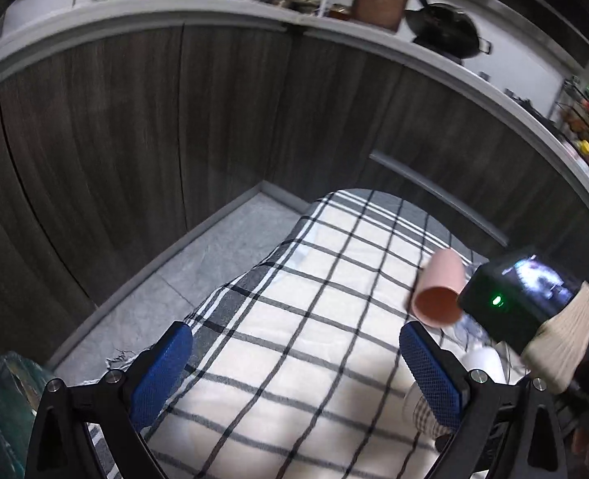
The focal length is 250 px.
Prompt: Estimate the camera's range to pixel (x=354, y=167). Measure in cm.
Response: Maybe 85.7 cm.

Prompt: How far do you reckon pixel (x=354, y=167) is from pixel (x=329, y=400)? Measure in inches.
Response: Estimated: 31.2 in.

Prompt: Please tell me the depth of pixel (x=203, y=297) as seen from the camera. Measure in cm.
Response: The depth is 77.5 cm.

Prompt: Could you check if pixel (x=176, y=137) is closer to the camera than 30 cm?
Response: No.

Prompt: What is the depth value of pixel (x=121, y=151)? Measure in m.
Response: Its depth is about 0.430 m.

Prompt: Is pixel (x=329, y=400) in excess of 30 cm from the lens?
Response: No.

